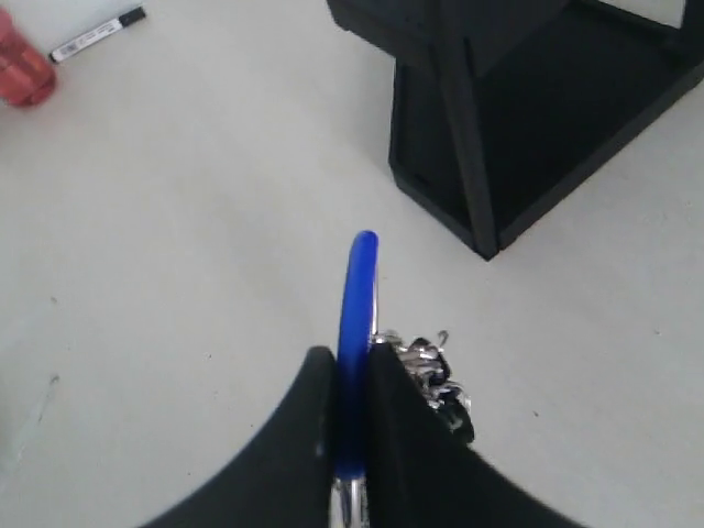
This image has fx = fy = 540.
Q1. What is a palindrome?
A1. A palindrome is a word or phrase that reads the same forwards and backwards.

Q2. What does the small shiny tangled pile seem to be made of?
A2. Silvery metal

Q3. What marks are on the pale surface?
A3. Small dark specks and faint smudges

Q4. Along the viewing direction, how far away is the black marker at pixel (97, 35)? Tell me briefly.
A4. About 737 mm from the camera.

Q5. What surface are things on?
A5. A pale, whitish flat surface

